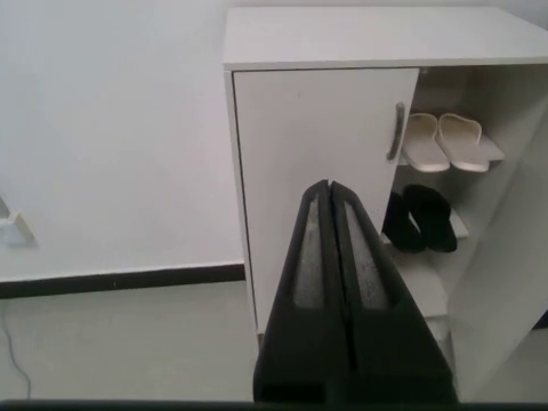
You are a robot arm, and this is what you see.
(1) Would the point at x=26, y=179 be farther from the viewpoint than the point at x=159, y=71? Answer in JSON.
Solution: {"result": true}
(2) What's the as-the-crow-flies distance from the point at x=159, y=71 to the point at x=26, y=179? Answer in cm. Answer in JSON.
Solution: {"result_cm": 40.0}
(3) Which is farther from the spot the photo was taken from, the point at x=300, y=160 or the point at x=150, y=378? Answer in JSON.
Solution: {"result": "point at x=150, y=378"}
(4) What is the distance between the point at x=300, y=160 and the point at x=79, y=18, measured point to point? Answer in cm. Answer in JSON.
Solution: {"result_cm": 45.4}
(5) What distance separates the point at x=509, y=158 from the point at x=544, y=296? Answer in cm. Answer in JSON.
Solution: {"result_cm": 24.2}
(6) From where this photo was taken, how far away is the point at x=544, y=296? Answer in cm. Answer in JSON.
Solution: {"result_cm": 58.6}
(7) What depth does the camera see the point at x=79, y=18 at? Answer in cm. Answer in JSON.
Solution: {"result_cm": 64.9}
